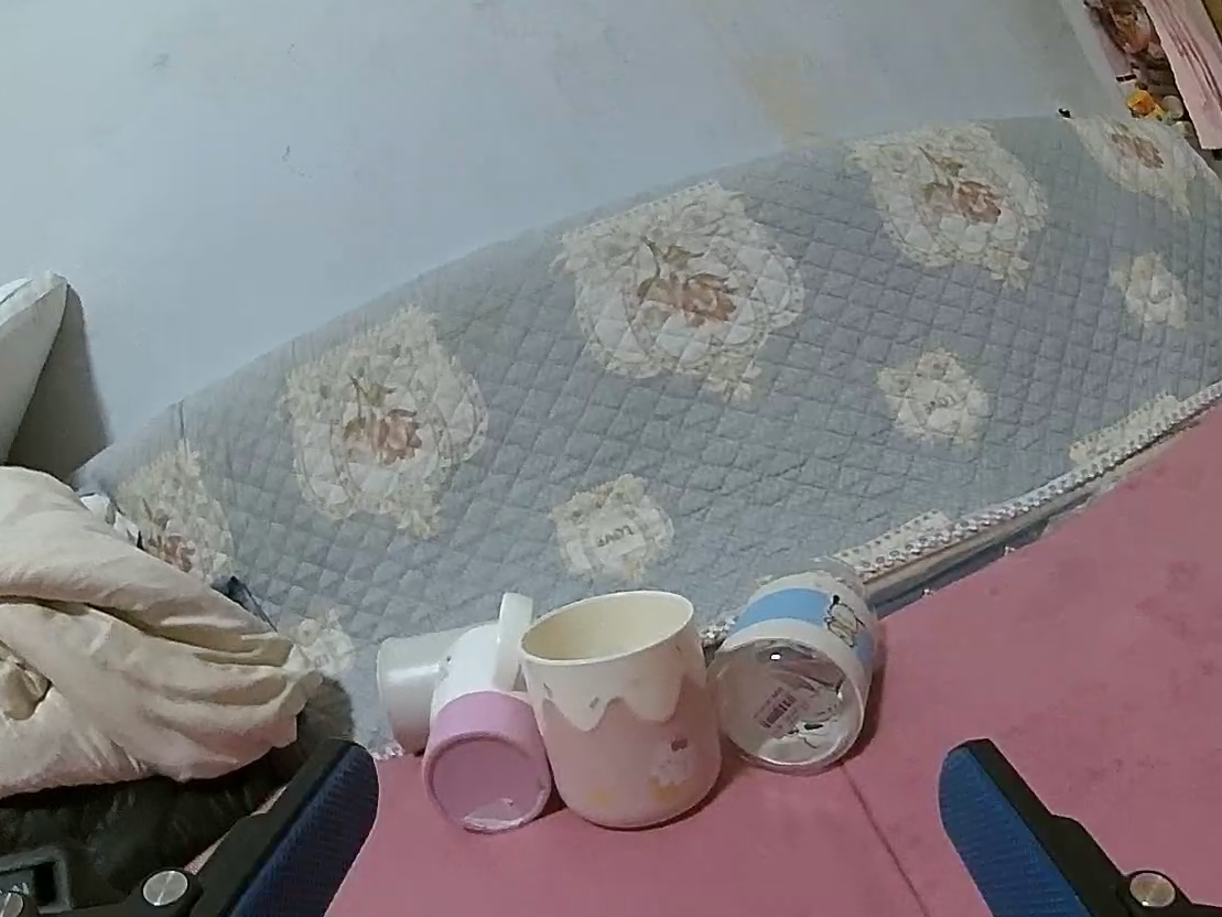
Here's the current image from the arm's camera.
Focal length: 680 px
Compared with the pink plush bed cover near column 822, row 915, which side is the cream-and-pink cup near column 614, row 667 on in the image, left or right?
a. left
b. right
a.
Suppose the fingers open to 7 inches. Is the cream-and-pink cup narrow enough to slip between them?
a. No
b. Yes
b.
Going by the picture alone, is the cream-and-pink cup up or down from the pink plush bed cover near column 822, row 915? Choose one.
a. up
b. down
a.
